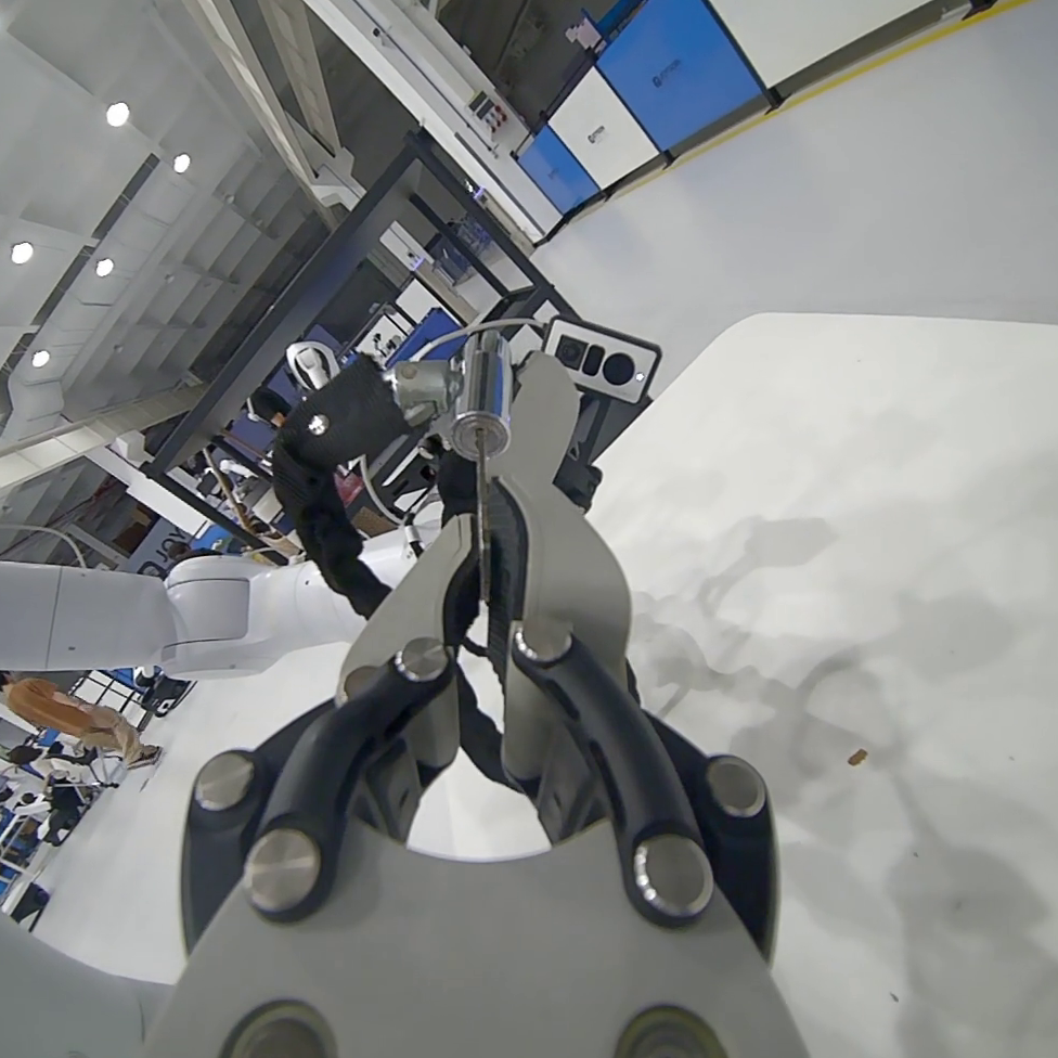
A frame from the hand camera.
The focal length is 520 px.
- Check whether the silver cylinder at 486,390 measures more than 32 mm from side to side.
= no
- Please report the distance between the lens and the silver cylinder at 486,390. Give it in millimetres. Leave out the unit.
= 154
